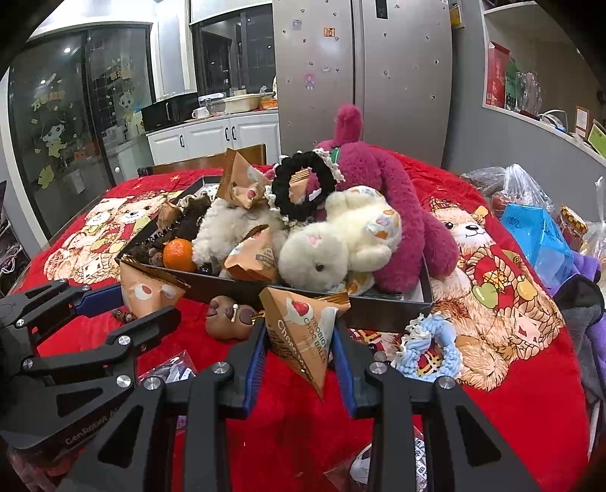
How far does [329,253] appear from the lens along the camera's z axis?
16.0cm

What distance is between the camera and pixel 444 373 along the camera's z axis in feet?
0.42

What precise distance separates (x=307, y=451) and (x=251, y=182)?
0.21 metres

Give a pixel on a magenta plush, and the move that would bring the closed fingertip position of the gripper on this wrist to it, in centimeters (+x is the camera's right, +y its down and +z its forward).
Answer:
(389, 195), offset (8.3, -9.7, 6.7)

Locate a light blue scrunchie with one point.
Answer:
(427, 351)

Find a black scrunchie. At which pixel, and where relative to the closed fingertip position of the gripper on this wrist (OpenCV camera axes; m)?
(305,189), offset (0.005, -0.107, 0.093)

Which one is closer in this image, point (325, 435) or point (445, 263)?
point (325, 435)

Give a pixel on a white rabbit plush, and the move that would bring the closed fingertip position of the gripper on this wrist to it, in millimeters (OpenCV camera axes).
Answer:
(340, 242), offset (29, -50, 35)

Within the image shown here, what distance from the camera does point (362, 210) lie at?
17.5cm

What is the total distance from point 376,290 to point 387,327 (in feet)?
0.12

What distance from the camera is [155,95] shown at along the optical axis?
1537mm

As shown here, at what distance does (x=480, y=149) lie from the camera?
2.262ft

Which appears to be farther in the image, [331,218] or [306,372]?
[331,218]

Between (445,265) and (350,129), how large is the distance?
16.5 cm

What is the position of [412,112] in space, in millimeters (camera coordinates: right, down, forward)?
(568, -739, 880)

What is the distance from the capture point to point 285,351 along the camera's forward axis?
4.13 inches

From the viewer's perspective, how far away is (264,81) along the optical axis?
156.6cm

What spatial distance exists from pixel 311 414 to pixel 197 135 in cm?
196.9

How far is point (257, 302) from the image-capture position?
180 millimetres

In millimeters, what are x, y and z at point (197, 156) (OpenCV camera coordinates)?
(-840, -875, 1668)

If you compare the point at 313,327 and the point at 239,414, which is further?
the point at 313,327
